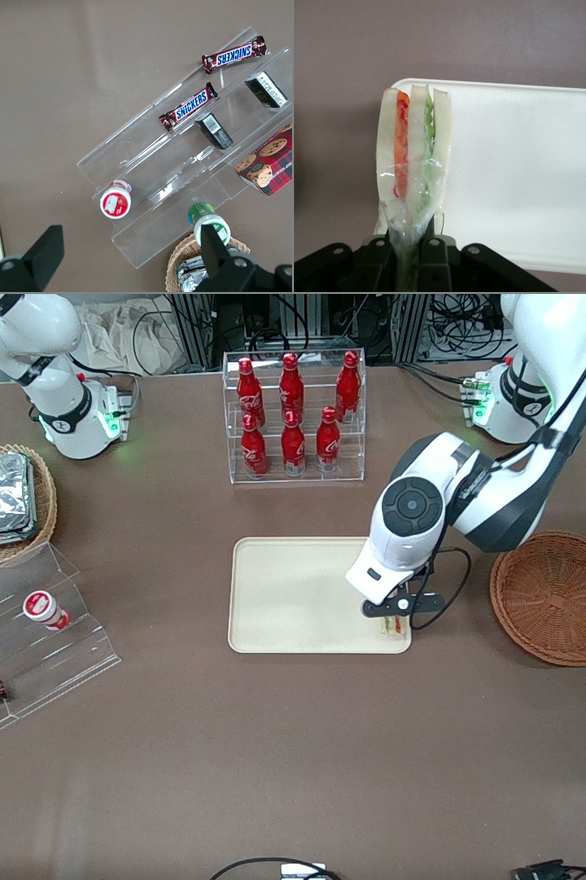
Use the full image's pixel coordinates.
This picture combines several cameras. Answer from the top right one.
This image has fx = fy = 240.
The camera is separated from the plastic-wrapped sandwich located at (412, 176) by 13.4cm.
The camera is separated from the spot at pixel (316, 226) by 36.2cm.
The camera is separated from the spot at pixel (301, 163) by 33.2cm.
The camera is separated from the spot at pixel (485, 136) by 30.8cm.
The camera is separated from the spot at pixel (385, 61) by 29.0cm.
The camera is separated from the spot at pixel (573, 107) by 29.5cm.
